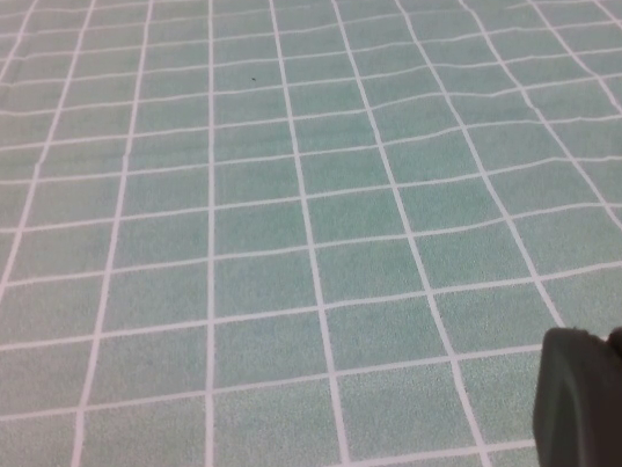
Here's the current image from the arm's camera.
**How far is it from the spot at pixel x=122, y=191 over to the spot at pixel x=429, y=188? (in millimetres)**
About 164 millimetres

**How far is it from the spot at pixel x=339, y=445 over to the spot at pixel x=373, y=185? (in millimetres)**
About 154 millimetres

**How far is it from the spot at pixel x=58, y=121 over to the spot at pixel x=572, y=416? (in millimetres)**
About 411 millimetres

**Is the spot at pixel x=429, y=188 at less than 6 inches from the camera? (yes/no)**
No

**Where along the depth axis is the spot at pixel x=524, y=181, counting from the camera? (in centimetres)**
About 35.3 centimetres

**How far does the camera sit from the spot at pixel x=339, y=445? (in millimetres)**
About 251 millimetres

